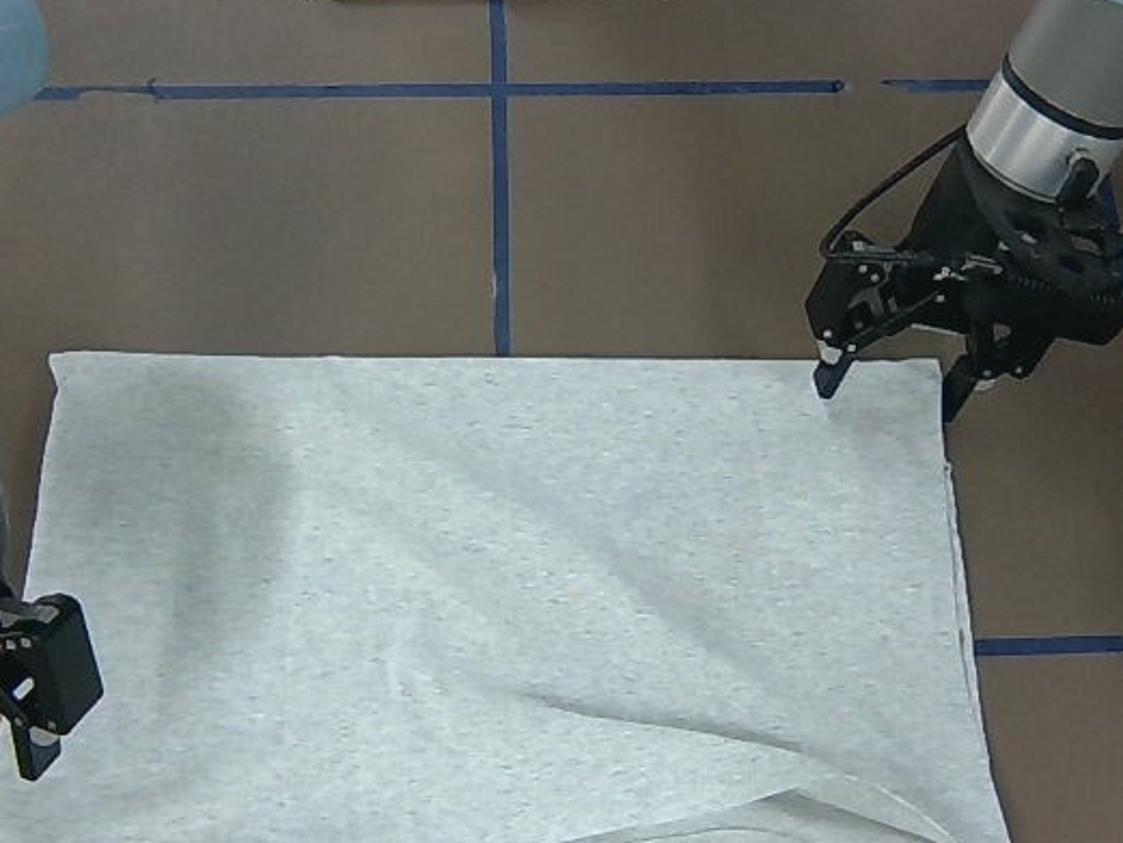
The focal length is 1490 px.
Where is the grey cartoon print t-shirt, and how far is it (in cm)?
(436, 684), 80.9 cm
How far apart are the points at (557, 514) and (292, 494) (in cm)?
15.5
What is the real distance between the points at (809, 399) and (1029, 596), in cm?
17.2
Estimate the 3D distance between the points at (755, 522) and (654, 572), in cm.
7.0
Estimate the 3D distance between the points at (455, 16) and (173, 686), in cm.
49.9
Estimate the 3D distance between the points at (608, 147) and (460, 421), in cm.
22.7
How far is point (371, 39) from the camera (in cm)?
101.4
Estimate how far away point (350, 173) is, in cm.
96.7
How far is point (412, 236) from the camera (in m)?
0.947
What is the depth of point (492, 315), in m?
0.926
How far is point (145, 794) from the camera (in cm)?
78.1
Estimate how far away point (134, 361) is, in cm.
87.5
